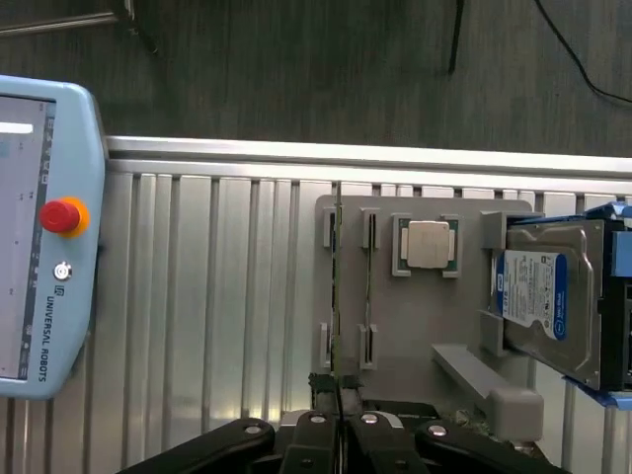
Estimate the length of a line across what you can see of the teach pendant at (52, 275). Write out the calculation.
Actual size ~ 29.1 cm
Edge pixels: (52, 81), (52, 395)
Size in pixels = 395 - 81 = 314 px
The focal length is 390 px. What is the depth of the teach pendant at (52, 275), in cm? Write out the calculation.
Distance = focal length * actual size / size in pixels = 390 * 29.1 / 314 = 36.1 cm
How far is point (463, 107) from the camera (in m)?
1.221
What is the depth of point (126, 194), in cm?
38.5
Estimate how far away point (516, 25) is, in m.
1.229
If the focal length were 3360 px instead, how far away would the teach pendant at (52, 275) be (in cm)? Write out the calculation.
Distance = focal length * actual size / size in pixels = 3360 * 29.1 / 314 = 311.4 cm
